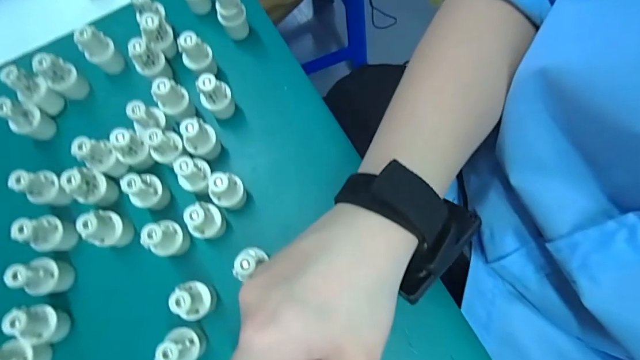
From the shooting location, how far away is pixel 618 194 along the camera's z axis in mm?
208

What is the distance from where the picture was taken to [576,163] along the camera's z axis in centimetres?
22.2

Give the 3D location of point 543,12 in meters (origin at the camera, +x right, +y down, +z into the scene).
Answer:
(0.141, -0.106, 0.228)

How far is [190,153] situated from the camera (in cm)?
27.2

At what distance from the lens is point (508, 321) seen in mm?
330

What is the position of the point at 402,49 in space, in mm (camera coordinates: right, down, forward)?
(238, -380, 1047)

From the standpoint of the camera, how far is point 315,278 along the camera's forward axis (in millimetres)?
182

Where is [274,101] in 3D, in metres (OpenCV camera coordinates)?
(-0.039, -0.067, 0.309)

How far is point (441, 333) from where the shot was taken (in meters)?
0.251

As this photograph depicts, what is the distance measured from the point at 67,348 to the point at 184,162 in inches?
6.30

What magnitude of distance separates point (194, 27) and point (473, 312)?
1.199ft

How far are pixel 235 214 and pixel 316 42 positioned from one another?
96.6cm

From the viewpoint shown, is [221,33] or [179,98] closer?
[179,98]

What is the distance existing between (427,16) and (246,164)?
38.12 inches

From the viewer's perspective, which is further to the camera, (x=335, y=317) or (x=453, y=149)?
(x=453, y=149)

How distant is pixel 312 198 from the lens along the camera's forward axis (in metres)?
0.285

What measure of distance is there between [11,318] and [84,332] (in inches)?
2.00

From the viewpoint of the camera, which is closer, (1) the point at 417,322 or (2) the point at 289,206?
(1) the point at 417,322

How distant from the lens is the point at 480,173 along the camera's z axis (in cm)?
31.0

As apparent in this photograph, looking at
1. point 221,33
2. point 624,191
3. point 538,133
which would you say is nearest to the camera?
point 624,191

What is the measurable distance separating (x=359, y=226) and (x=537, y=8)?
7.12 inches

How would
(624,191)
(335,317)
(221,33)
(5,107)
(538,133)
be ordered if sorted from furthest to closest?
(221,33) > (5,107) > (538,133) > (624,191) > (335,317)

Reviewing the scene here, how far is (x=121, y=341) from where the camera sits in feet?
0.863
